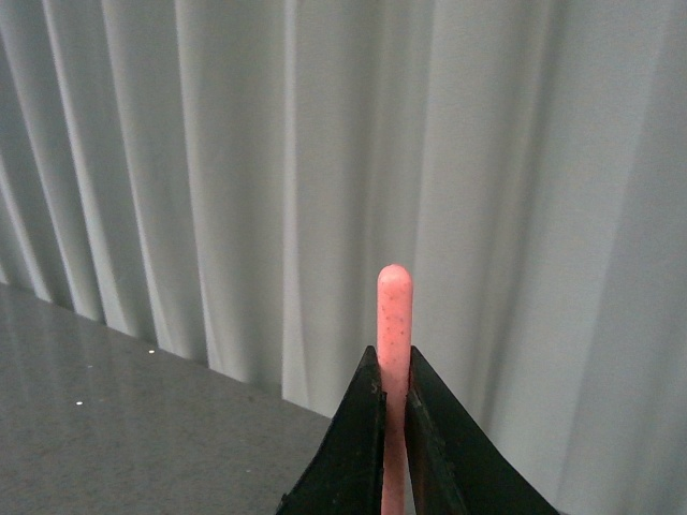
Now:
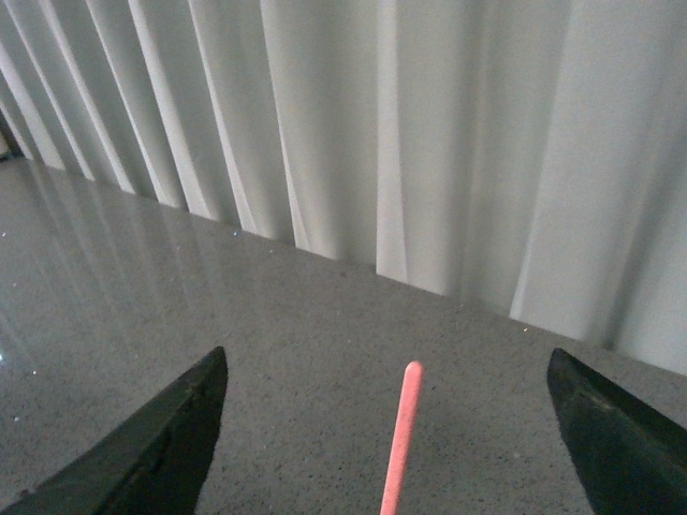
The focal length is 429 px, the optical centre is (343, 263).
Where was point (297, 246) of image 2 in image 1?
[211, 367]
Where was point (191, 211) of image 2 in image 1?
[109, 325]
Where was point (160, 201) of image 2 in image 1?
[77, 311]
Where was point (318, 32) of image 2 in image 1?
[236, 201]
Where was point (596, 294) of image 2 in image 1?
hidden
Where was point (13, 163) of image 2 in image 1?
out of view
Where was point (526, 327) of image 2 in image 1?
hidden
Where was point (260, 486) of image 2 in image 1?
out of view
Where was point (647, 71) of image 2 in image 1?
[473, 270]
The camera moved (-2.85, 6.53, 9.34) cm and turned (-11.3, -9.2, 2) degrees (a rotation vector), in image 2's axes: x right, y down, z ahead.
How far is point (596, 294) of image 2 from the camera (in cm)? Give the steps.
Match in image 1: hidden, so can't triangulate
Depth by eye: about 46.4 cm
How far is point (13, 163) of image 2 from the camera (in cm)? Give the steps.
Match in image 1: out of view, so can't triangulate
Depth by eye: about 119.4 cm
